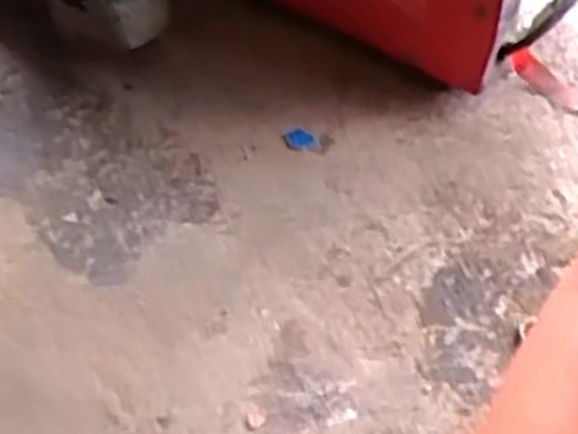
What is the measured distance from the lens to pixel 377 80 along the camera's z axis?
731 millimetres

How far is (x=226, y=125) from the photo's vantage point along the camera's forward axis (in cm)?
71.0

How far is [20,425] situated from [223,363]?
121mm

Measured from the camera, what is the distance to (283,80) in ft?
2.388

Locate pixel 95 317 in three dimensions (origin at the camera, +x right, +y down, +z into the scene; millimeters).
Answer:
(-118, 61, 604)

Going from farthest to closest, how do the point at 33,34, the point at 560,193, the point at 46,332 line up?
1. the point at 33,34
2. the point at 560,193
3. the point at 46,332

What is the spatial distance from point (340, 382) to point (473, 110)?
9.39 inches

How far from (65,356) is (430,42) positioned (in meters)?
0.334

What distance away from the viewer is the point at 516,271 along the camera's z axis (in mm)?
626

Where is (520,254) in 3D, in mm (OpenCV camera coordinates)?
(147, 24, 634)

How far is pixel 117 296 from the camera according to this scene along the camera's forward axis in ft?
2.016

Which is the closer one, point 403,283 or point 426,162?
point 403,283

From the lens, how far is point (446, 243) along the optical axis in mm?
639

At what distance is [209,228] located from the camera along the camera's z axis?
64.9 cm

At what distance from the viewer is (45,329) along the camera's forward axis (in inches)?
23.59

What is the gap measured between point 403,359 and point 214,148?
21.2 cm

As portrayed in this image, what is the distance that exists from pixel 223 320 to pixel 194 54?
21.7cm

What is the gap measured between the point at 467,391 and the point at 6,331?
0.276 metres

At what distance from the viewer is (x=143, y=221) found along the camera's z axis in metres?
0.654

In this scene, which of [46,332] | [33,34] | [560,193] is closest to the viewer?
[46,332]

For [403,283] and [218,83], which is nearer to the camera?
[403,283]

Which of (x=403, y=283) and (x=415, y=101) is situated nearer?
(x=403, y=283)

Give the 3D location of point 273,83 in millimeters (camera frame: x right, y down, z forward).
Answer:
(-11, -96, 726)
